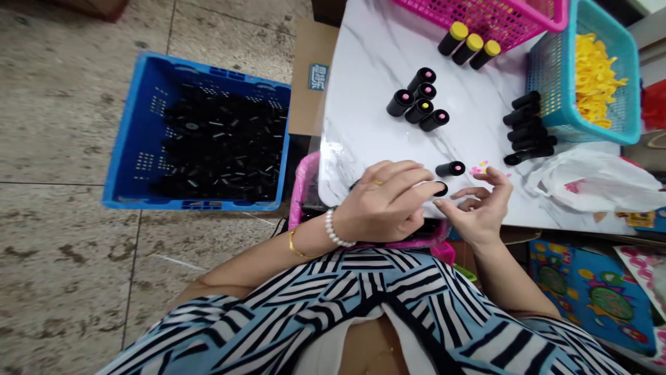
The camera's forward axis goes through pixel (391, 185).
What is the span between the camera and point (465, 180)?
32.1cm

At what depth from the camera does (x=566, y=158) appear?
1.094 feet

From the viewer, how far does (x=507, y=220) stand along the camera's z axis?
1.234ft

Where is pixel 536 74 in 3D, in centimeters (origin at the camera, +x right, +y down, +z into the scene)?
(31.9, -32.4, 36.9)

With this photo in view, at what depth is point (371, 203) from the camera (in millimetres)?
164

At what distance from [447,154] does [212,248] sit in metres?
1.15

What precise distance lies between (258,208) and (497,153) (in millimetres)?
720

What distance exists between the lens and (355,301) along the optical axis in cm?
17.7

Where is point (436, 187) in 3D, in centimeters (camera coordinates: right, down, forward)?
(4.5, 0.2, 16.5)

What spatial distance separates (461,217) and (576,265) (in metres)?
0.91

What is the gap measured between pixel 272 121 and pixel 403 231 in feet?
2.63

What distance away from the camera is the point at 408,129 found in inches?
11.02

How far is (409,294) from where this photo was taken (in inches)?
7.58

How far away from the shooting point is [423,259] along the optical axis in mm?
259

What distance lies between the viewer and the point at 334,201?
0.24 m

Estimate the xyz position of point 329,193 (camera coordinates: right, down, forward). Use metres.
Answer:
(-0.087, 0.014, 0.238)
